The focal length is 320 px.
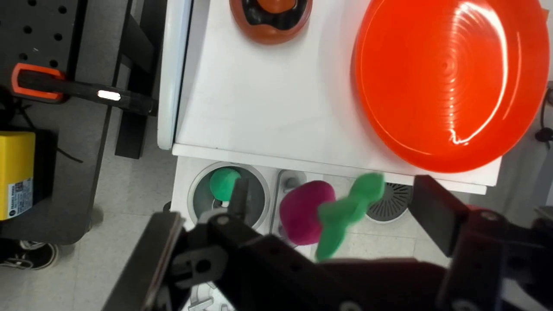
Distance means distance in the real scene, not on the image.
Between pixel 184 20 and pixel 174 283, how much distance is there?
0.557 ft

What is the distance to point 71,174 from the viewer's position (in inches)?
12.86

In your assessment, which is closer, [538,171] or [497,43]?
[497,43]

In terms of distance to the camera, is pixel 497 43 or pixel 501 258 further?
pixel 497 43

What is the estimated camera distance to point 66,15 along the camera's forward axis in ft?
0.970

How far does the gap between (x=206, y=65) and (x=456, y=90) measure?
220mm

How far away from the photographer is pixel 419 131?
0.280m

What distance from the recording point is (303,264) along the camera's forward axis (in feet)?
0.283

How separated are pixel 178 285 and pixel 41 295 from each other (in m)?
1.206

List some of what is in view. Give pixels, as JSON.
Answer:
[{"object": "small magenta-pink tulip plush toy", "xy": [306, 212]}]

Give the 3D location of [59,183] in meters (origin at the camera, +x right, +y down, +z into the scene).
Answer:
(-0.221, 0.029, 0.325)

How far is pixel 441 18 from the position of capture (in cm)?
27.1

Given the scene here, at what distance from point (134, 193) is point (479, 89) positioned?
0.990 meters

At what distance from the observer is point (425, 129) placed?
0.924 feet

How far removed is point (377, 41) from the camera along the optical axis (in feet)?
0.855

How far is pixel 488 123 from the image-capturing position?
0.971 feet

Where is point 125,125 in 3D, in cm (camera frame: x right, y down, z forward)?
(-45.7, -8.9, 96.4)

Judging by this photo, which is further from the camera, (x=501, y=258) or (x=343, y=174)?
(x=343, y=174)
